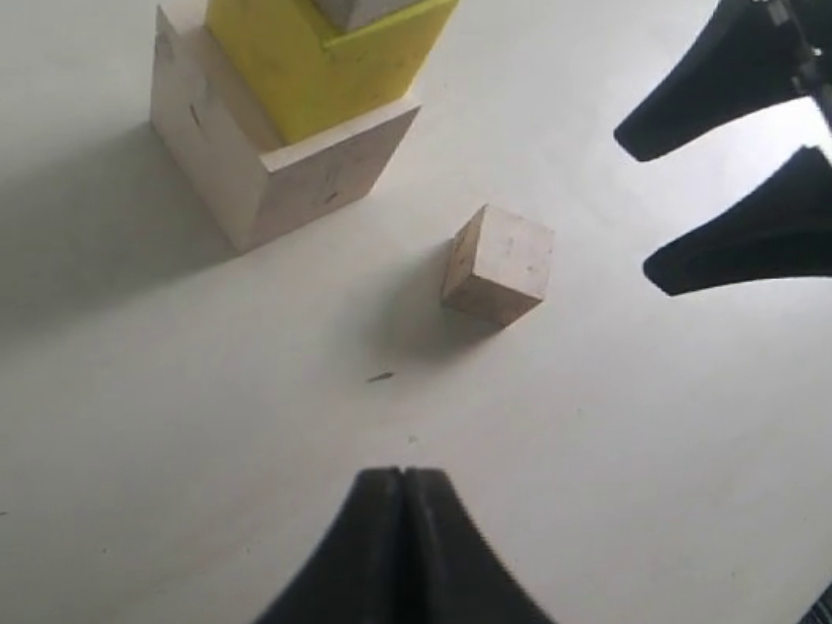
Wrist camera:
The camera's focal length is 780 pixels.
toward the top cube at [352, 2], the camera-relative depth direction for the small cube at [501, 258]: closer
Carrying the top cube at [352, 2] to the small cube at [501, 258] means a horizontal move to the right in the frame.
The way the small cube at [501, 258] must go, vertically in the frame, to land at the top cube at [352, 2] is up.
